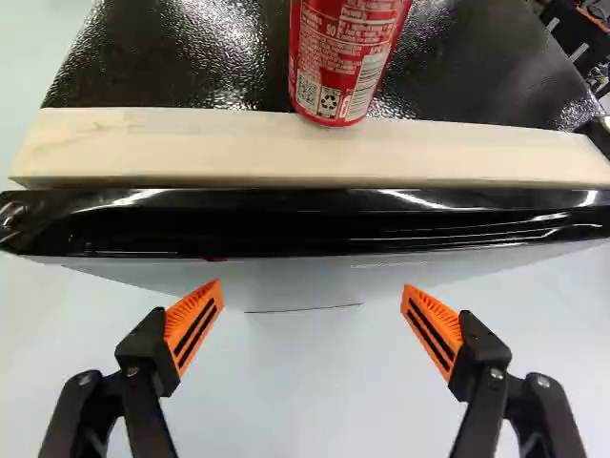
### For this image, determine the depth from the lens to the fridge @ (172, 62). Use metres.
0.168 metres

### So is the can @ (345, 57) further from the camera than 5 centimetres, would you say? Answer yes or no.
Yes

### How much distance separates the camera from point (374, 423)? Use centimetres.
76.4 centimetres

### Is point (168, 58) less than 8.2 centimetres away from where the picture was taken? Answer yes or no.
No

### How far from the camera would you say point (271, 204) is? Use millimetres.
139 millimetres

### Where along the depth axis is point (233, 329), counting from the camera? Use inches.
30.9 inches

